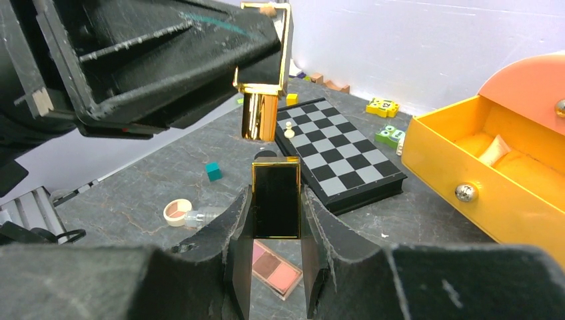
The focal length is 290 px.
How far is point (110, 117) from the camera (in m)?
0.119
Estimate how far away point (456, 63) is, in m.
0.598
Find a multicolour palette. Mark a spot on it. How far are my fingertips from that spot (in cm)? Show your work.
Where the fingertips would meet: pixel (278, 193), depth ~ 15.0 cm
Multicolour palette: pixel (275, 271), depth ~ 41.0 cm
Forward = object depth - fingertip depth = 41.0 - 15.0 = 26.0 cm
Right of the fingertips ~ -0.6 cm
Down from the fingertips ~ 14.1 cm
Distance = sqrt(forward**2 + right**2 + down**2) = sqrt(26.0**2 + (-0.6)**2 + 14.1**2) = 29.6 cm
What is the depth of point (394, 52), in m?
0.678
